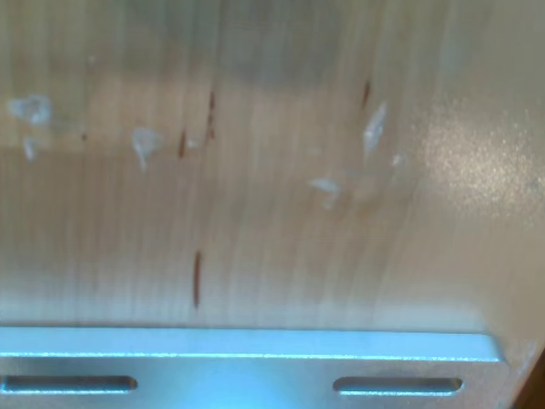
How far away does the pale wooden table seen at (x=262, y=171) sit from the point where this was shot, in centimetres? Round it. Estimated at 12 centimetres.
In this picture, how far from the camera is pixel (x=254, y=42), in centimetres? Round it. Estimated at 11 centimetres.
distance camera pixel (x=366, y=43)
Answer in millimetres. Its depth is about 111 millimetres.
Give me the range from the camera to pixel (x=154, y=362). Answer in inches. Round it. Maybe 6 inches.
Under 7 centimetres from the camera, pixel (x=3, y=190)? Nope
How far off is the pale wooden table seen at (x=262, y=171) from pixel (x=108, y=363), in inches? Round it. Approximately 2 inches.
